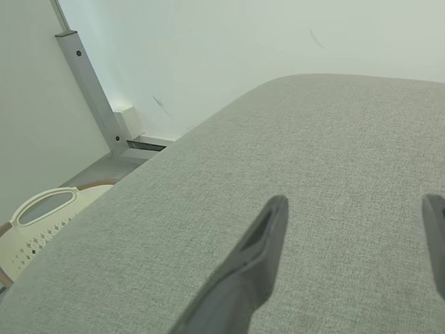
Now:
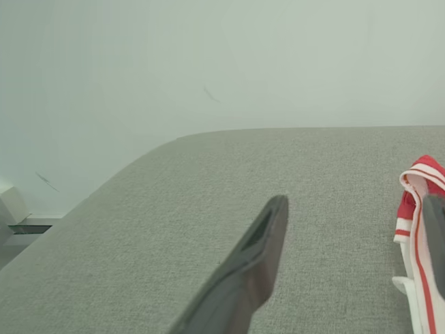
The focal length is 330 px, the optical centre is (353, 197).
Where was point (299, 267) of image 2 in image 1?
[416, 194]
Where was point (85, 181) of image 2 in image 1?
[193, 109]
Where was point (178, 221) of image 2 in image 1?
[301, 142]
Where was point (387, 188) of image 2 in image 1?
out of view
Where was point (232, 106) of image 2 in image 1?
[336, 52]
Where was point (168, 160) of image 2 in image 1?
[284, 92]
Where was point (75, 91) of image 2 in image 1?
[196, 23]
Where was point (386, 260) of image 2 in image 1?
out of view
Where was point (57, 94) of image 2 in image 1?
[181, 24]
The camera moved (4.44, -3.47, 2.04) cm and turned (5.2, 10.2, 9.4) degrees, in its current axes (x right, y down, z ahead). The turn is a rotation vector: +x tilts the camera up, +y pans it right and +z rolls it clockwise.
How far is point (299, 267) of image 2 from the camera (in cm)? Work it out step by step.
In image 1: (416, 194)
Lens distortion: small
With the camera's turn undone = (416, 194) rotated by (-5.2, -10.2, -9.4) degrees = (358, 218)
Disparity in x = 358 - 299 = 59 px
Pixels from centre = 358 - 353 = 5 px
Depth = (focal length × move right - pixels from centre × move ahead) / disparity = (330 × 4.44 - 5 × 2.04) / 59 = (1465.2 - 10.2) / 59 = 1455 / 59 = 24.7 cm
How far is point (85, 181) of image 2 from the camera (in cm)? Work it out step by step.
In image 1: (193, 109)
Lens distortion: too large to triangulate
Depth by eye ≈ 74.3 cm
